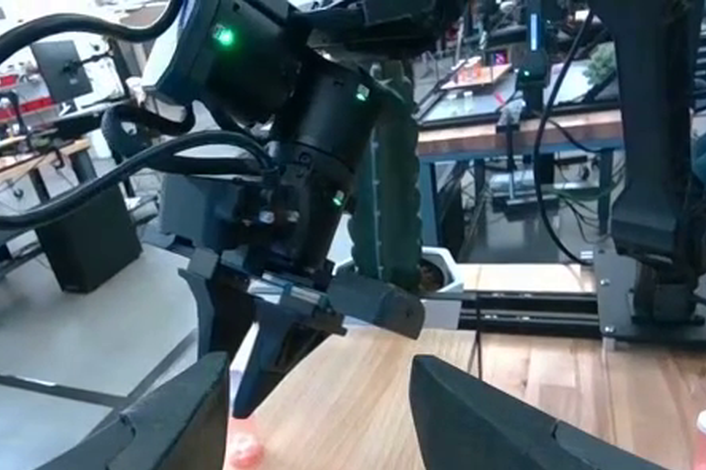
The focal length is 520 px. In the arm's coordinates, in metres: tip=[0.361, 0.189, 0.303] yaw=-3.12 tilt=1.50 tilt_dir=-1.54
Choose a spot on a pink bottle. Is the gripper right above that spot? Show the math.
Pink bottle: at (245, 453)
Spot straight below the gripper: below the image
Error right in the image ≈ -0.071 m
Error up in the image ≈ 0.166 m
Image right, in the arm's axes = (cos(yaw), sin(yaw)) = (cos(-3.12), sin(-3.12)) = (-1.000, -0.022)
Image up, in the arm's axes = (-sin(yaw), cos(yaw)) = (0.022, -1.000)
Move = error right × image right + error up × image up = -0.071 × (-1.000, -0.022) + 0.166 × (0.022, -1.000) = (0.075, -0.164) m
Target = tip + move = (0.361, 0.189) + (0.075, -0.164) = (0.436, 0.025) m
Distance to move = √(0.075² + (-0.164)²) = 0.180 m
Lined up (within 0.02 m)? 0.180 ≥ 0.02, so no
